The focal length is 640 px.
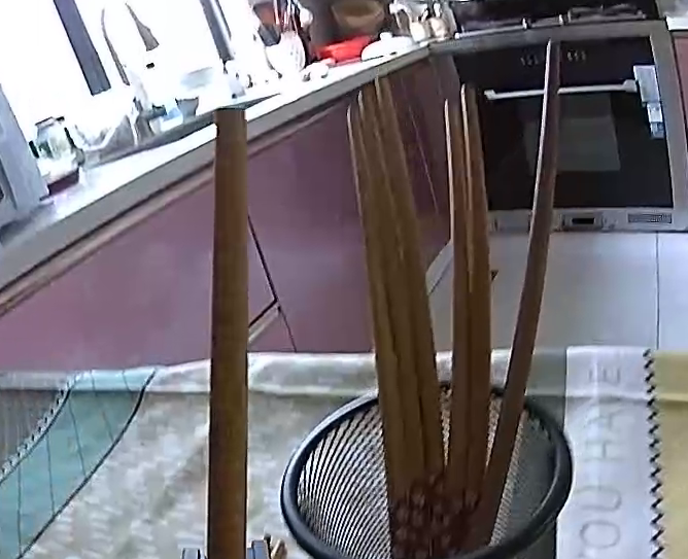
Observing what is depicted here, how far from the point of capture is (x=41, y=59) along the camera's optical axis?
162.7 centimetres

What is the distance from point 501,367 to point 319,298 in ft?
3.782

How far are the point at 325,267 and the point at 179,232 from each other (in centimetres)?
52.1

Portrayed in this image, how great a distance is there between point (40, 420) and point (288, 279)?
0.938m

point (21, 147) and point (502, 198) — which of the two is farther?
point (502, 198)

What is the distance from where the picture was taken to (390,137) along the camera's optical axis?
0.234 m

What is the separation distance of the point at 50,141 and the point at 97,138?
4.80 inches

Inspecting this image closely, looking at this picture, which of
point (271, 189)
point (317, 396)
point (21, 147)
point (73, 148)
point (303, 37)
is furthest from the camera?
point (303, 37)

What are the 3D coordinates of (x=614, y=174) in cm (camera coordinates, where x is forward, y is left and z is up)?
(224.5, -103.4, 43.4)

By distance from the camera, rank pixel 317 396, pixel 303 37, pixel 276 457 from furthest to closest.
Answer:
pixel 303 37 > pixel 317 396 > pixel 276 457

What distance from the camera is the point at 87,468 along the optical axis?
39.4cm

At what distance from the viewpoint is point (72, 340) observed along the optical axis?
85.9 centimetres

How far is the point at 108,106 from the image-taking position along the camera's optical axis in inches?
62.25

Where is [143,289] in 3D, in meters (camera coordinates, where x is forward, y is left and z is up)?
(1.002, 0.326, -0.012)

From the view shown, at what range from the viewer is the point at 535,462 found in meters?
0.188

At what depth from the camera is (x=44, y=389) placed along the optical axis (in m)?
0.499

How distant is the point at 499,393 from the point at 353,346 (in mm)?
1447

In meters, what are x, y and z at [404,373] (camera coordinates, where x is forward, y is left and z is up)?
(0.214, -0.021, -0.031)

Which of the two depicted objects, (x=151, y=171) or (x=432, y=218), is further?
(x=432, y=218)

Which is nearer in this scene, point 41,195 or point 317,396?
point 317,396

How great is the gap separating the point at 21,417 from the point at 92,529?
0.638 ft

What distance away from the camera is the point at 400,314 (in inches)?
8.56

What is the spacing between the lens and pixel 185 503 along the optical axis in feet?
1.108
